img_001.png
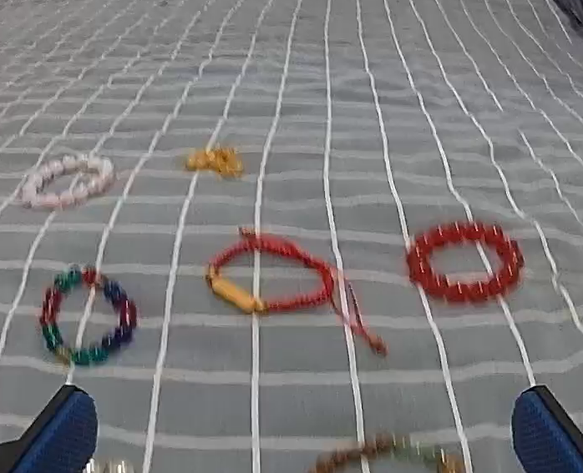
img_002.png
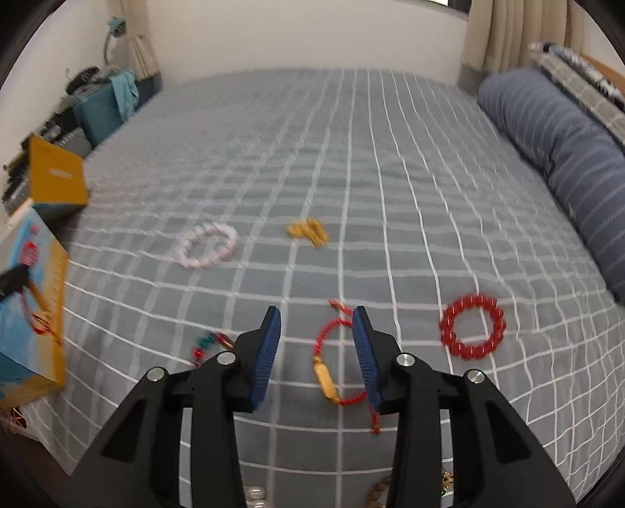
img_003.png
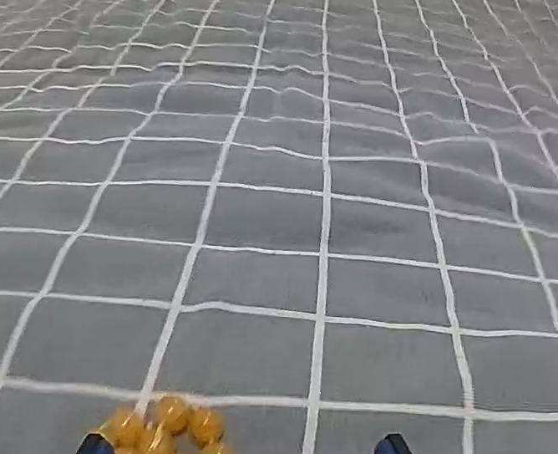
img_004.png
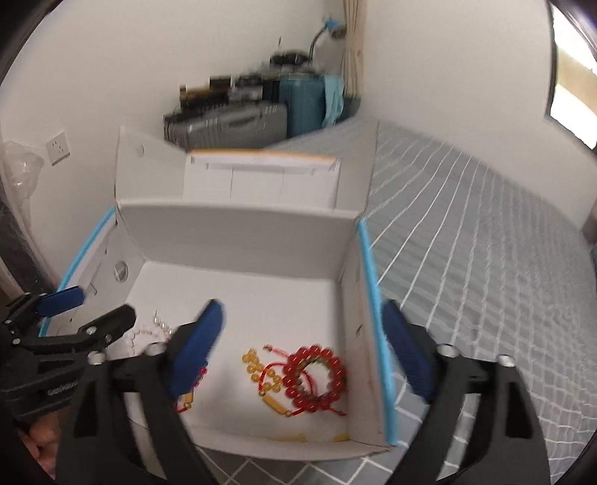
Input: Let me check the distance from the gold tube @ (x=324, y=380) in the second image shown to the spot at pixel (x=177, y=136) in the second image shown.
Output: 67.0 cm
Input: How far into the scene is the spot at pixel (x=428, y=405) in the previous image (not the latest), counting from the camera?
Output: 14.9 cm
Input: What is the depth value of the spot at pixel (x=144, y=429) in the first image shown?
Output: 22.7 cm
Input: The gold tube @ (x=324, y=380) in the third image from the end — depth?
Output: 16.8 cm
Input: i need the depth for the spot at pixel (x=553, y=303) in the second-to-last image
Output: 19.4 cm
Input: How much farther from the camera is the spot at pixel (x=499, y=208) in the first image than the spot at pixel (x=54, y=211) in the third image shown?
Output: 16.1 cm
